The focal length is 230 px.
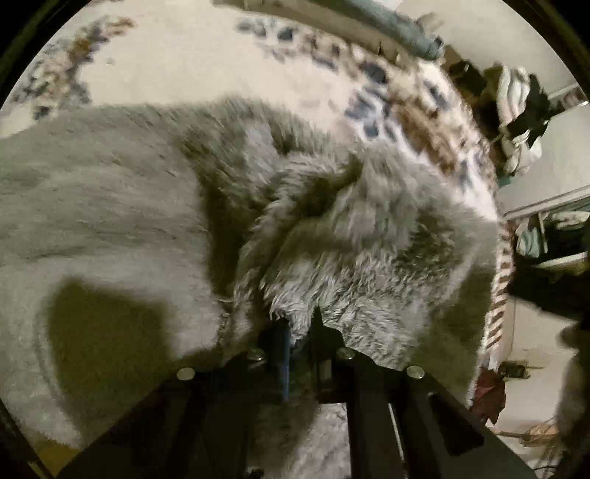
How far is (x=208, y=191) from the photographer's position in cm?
11.8

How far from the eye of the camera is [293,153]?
132mm

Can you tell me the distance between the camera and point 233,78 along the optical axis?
13.7cm

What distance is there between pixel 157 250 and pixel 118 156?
0.217 ft

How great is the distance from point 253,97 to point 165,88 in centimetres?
6.7

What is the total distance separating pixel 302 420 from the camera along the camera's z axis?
0.339ft

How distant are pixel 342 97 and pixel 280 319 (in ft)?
0.64

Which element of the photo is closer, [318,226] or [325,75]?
[318,226]

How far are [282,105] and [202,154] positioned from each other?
74mm

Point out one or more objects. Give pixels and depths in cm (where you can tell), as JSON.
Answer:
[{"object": "pants", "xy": [110, 207], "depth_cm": 9.4}, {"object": "white floral bedcover", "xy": [207, 61]}]

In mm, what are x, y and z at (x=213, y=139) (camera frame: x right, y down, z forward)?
(-48, -60, 120)

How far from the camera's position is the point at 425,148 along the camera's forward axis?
0.715 ft

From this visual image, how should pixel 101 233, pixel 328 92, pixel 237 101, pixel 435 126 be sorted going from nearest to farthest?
pixel 101 233, pixel 237 101, pixel 328 92, pixel 435 126

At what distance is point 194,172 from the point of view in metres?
0.12

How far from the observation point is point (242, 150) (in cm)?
12.1

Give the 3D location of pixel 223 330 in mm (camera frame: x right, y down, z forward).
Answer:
(-37, 47, 106)

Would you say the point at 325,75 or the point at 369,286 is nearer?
the point at 369,286

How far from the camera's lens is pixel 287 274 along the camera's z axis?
105 mm
